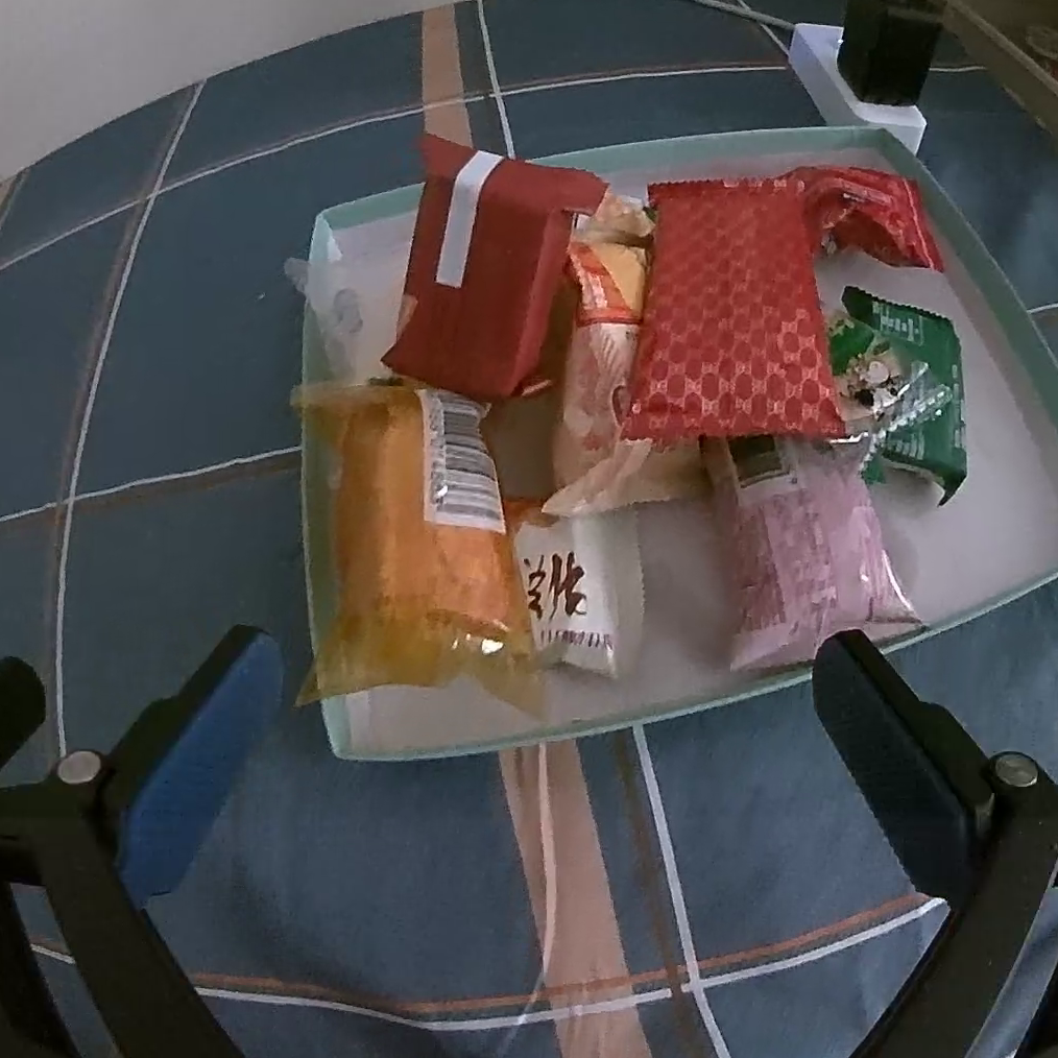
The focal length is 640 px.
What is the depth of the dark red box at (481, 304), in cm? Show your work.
Real span ≈ 7.1 cm
Endpoints: (460, 394), (516, 160)
Span in pixels = sqrt((516 - 460)^2 + (394 - 160)^2) = 241 px
Distance from the camera = focal length * real span / span in pixels = 640 * 7.1 / 241 = 18.9 cm
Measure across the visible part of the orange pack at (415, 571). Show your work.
Real span ≈ 8.3 cm
Endpoints: (397, 383), (426, 686)
Span in pixels = sqrt((426 - 397)^2 + (686 - 383)^2) = 304 px
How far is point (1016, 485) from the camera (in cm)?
20.5
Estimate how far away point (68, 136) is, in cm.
41.7
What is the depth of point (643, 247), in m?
0.211
